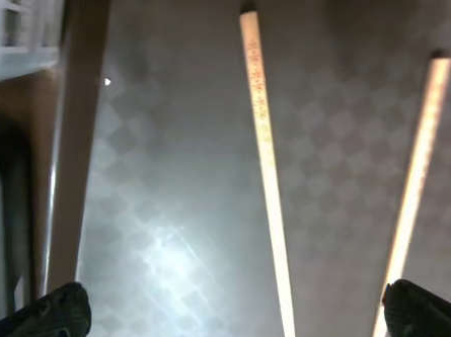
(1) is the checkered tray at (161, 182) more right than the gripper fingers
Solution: No.
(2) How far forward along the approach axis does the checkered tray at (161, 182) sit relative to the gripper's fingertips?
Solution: Approx. 8.2 cm.
